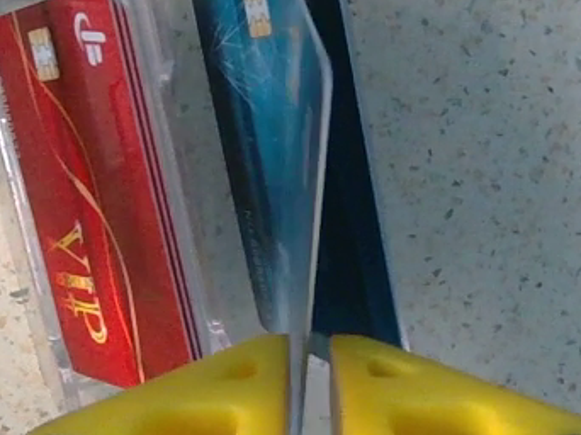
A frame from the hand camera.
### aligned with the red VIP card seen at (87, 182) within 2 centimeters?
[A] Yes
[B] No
B

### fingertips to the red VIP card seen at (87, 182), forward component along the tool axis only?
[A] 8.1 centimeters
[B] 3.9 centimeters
B

